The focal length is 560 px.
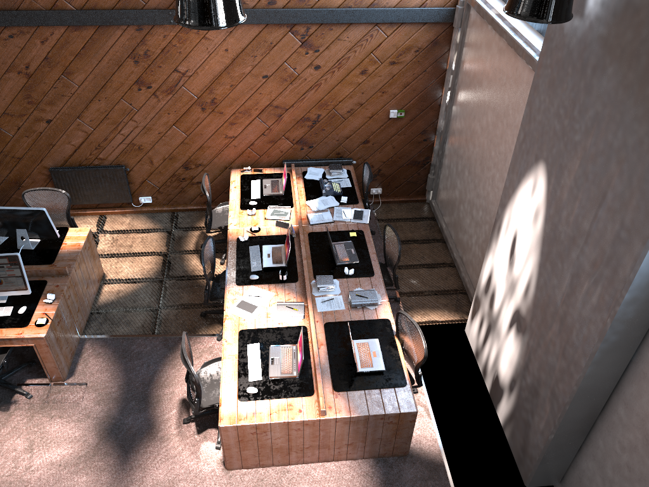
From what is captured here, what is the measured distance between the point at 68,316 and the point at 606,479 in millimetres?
5372

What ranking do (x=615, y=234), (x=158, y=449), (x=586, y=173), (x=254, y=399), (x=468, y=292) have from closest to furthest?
(x=615, y=234)
(x=586, y=173)
(x=254, y=399)
(x=158, y=449)
(x=468, y=292)

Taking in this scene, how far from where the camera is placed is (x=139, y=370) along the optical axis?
6.12 meters

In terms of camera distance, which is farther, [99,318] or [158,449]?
[99,318]

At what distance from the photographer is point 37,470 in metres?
5.21

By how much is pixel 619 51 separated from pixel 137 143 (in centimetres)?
607

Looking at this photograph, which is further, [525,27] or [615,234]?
[525,27]

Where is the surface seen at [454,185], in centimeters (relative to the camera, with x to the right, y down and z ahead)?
(177, -79, 764)

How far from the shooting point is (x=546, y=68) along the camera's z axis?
436cm

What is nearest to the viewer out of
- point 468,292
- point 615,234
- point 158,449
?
point 615,234

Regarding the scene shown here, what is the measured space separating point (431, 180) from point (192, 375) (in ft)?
16.1

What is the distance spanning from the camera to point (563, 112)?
4.14 metres

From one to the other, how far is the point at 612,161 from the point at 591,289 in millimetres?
895

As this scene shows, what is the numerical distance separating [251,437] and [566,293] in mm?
2887

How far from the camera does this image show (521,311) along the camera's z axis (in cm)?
500

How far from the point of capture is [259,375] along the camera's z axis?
518 cm

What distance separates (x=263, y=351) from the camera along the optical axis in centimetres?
542

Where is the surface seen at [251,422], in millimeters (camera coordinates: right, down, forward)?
(-629, 1538, 4827)

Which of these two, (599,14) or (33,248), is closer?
(599,14)

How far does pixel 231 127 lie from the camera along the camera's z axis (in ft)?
25.1

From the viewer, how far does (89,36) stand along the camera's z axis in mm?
6714

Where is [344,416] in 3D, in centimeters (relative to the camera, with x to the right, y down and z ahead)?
(17, 150, 490)

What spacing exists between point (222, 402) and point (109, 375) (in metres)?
1.78
